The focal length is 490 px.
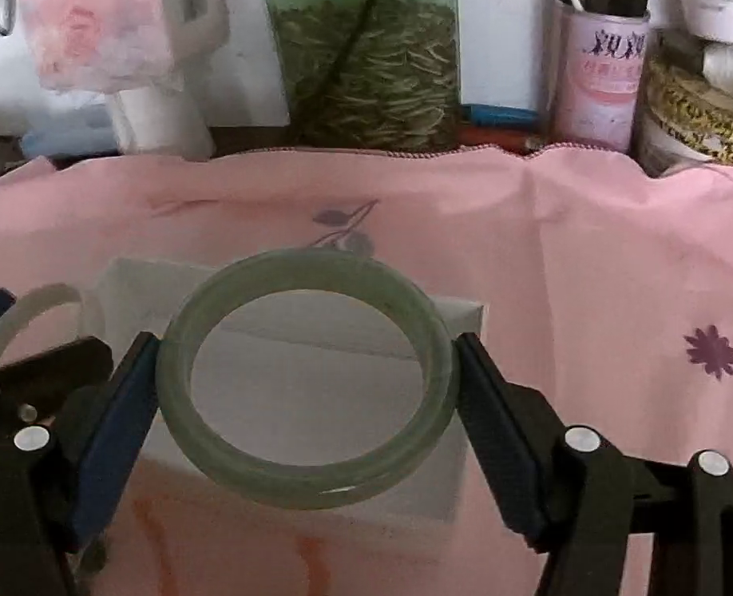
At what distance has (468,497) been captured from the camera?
187mm

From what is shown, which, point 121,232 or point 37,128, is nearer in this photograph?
point 121,232

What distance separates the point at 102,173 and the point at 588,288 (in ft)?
1.08

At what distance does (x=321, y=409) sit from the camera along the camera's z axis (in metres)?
0.22

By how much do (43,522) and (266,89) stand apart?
1.259 feet

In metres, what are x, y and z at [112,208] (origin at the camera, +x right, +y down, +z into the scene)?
(-0.179, -0.060, 0.310)

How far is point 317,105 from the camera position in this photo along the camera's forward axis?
0.28 metres

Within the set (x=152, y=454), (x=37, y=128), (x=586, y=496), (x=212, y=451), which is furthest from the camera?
(x=37, y=128)

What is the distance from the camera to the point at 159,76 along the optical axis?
0.861ft

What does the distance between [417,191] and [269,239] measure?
0.09 m

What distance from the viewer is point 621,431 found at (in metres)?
0.20

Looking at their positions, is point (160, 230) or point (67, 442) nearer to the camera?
point (67, 442)

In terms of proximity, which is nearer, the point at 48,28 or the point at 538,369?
the point at 538,369

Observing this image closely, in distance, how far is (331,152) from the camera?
267 mm

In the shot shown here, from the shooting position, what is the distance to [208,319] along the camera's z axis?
0.393 ft

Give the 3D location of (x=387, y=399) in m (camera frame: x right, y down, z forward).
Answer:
(0.010, 0.046, 0.220)

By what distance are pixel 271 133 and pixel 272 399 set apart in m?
0.26

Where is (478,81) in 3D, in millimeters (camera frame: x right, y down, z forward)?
(89, -159, 338)

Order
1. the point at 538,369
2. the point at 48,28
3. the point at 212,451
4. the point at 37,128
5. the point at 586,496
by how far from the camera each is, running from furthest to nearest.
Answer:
1. the point at 37,128
2. the point at 48,28
3. the point at 538,369
4. the point at 212,451
5. the point at 586,496

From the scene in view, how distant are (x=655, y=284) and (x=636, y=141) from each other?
0.360ft

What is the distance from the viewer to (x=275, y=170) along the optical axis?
273 mm

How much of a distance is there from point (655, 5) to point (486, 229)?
0.21 m

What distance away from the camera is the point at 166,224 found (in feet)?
0.97
